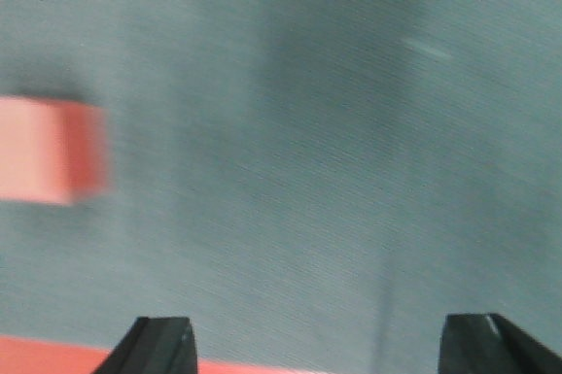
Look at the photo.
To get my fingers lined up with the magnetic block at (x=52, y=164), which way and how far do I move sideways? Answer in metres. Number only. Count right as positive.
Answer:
-0.102
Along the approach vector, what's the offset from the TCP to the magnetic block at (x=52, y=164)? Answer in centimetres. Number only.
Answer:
8.7
